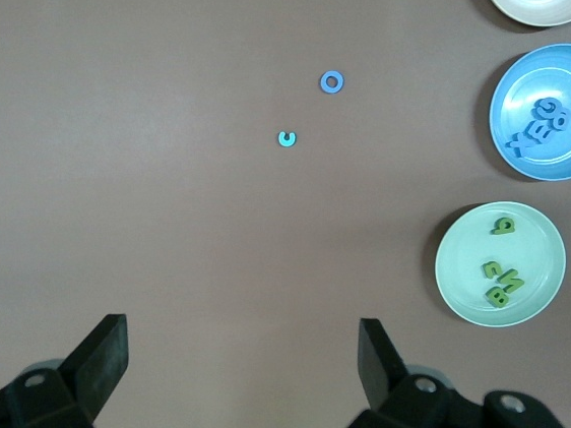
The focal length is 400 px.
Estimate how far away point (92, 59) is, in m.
0.602
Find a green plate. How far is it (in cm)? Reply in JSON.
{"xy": [501, 255], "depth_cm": 61.5}
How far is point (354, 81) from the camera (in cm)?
59.7
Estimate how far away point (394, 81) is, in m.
0.595
